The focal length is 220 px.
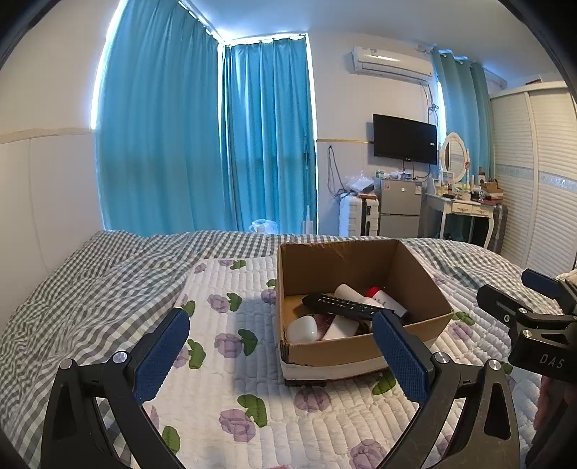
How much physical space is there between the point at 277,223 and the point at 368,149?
119.5 centimetres

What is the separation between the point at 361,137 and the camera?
6.044ft

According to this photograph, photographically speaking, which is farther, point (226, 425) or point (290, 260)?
point (290, 260)

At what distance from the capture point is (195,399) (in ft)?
0.61

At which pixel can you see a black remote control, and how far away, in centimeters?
[343,306], 31.0 centimeters

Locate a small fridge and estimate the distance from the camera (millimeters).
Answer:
[400,207], 1662 millimeters

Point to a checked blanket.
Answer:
(83, 288)

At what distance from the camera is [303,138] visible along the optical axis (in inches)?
78.96

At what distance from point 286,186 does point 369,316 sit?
203.2 centimetres

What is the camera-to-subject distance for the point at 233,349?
28.3 centimetres

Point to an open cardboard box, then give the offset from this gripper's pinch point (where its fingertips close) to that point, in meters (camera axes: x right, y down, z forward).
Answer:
(421, 274), offset (0.213, 0.008, 0.152)

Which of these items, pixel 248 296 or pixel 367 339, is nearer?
pixel 367 339

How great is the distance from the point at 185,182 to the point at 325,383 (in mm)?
1515

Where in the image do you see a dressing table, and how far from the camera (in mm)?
(465, 209), 1456 mm

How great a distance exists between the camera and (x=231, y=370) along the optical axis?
0.25 meters

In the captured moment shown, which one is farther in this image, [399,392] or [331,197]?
[331,197]

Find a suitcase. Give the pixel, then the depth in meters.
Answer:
(361, 216), 1.713 meters

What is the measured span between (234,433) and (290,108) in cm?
230.9

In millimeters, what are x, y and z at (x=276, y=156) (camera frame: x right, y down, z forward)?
(-34, -900, 2084)

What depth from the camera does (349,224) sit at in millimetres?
1755

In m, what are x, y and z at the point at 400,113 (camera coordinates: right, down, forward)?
(1.196, -1.319, 1.669)

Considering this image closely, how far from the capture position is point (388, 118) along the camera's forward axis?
166.7 cm

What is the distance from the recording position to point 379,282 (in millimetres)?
398
